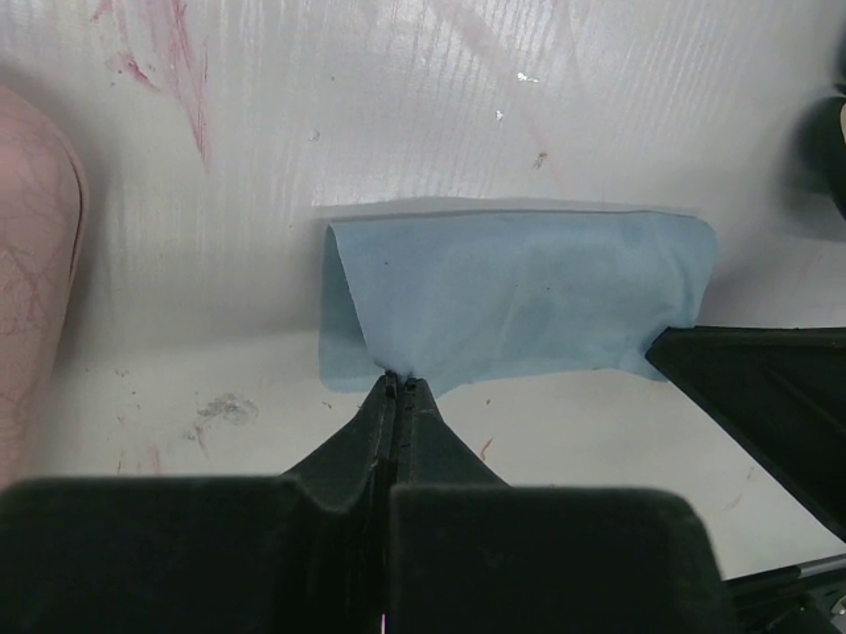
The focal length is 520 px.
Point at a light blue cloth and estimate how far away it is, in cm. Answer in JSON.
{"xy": [516, 304], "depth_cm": 16.8}
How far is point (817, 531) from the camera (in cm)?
38.7
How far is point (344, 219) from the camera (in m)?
0.152
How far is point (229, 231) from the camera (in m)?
0.143
